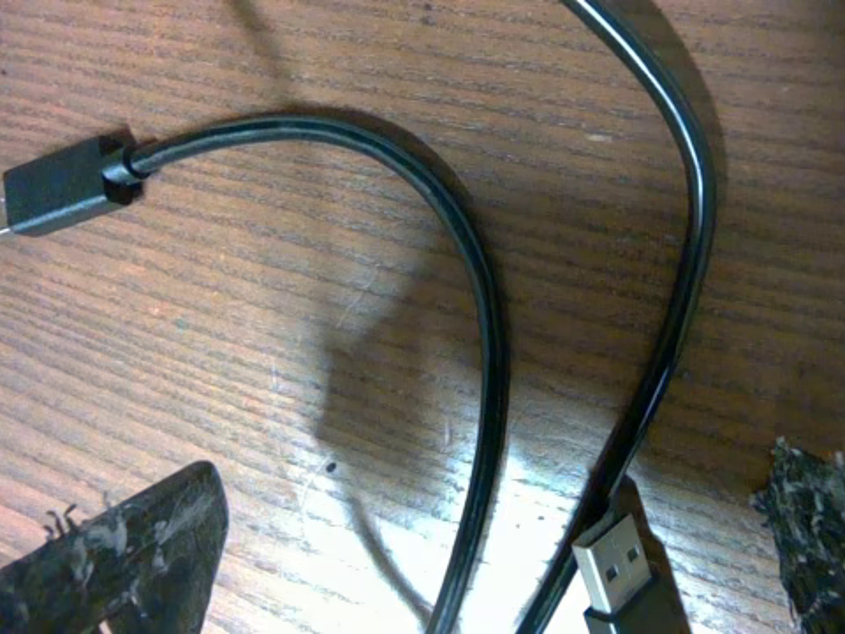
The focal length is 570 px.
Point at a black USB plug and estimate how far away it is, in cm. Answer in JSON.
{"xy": [80, 182], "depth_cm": 11.5}
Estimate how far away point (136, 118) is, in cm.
11.9
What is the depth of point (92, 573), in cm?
6.4
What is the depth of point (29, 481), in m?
0.14
